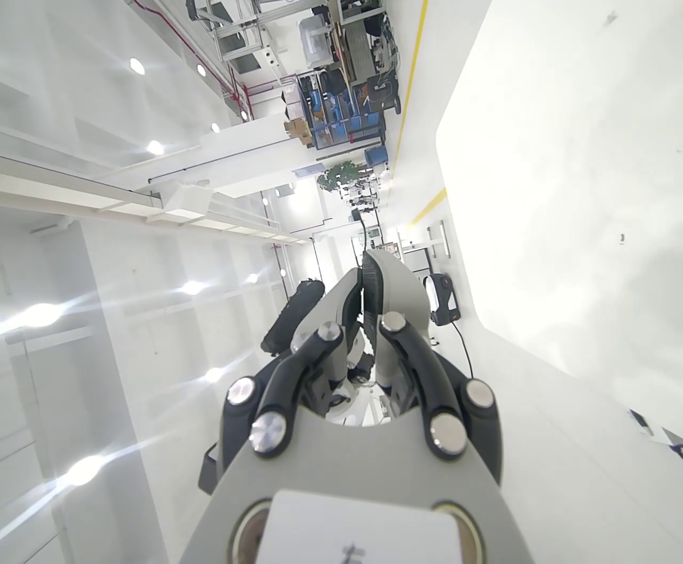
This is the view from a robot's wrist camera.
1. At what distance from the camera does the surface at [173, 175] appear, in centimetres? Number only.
491.9
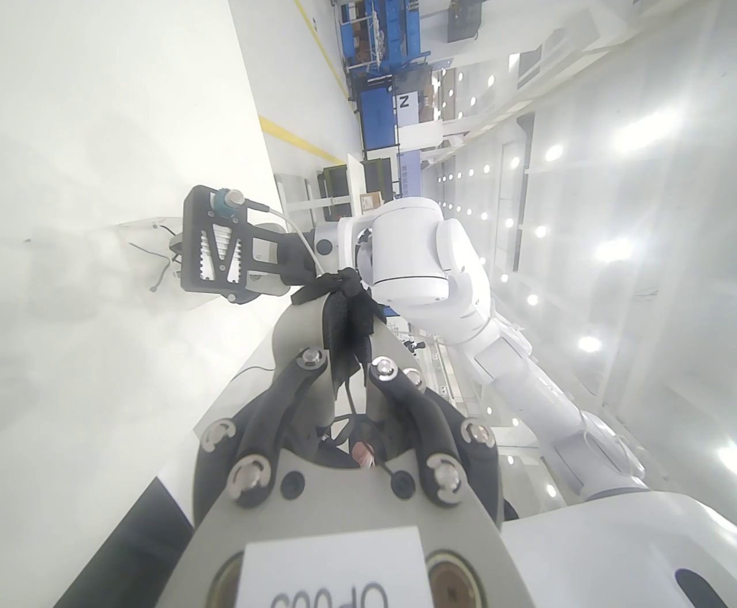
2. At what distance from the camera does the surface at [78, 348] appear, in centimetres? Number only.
20.4
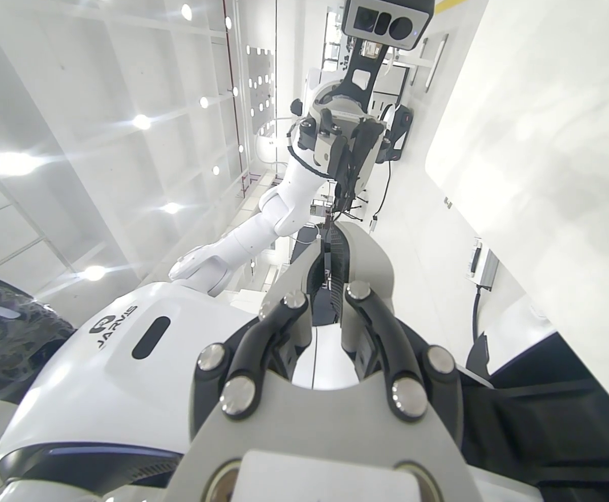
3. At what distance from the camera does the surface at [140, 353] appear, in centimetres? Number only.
38.2
